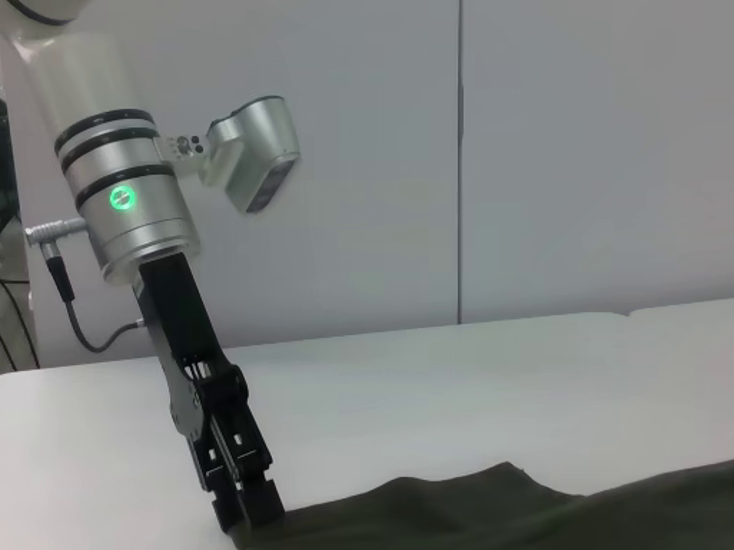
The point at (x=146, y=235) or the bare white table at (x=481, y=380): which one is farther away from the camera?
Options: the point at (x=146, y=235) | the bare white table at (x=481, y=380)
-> the bare white table at (x=481, y=380)
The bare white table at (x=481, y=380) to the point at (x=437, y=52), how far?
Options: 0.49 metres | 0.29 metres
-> 0.29 metres
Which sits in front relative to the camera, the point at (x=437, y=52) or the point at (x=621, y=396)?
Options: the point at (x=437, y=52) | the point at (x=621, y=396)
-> the point at (x=621, y=396)
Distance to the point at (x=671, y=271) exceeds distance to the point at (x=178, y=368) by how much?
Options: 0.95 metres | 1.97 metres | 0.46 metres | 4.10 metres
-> 0.46 metres
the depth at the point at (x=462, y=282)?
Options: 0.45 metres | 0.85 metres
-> 0.85 metres
